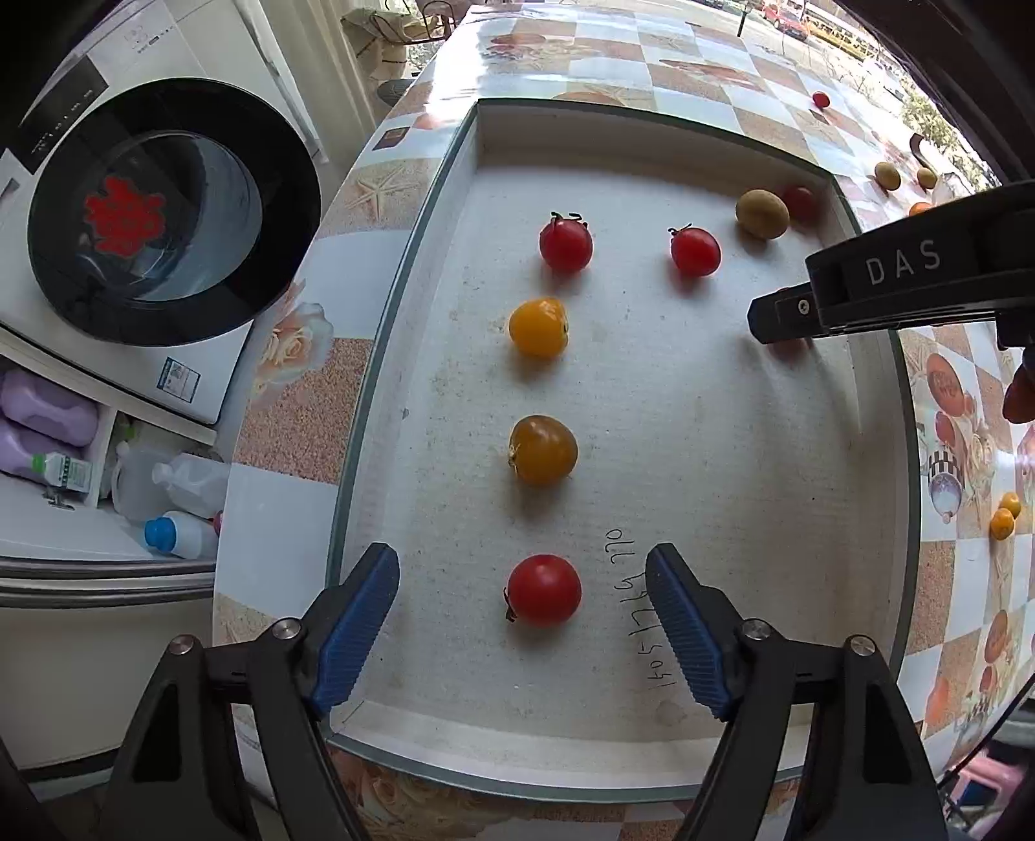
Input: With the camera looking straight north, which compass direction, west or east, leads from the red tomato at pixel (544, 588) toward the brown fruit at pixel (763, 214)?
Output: east
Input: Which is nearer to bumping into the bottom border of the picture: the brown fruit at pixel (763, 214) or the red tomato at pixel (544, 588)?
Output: the red tomato
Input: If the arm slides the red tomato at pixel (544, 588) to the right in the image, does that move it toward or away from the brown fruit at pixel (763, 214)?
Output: toward
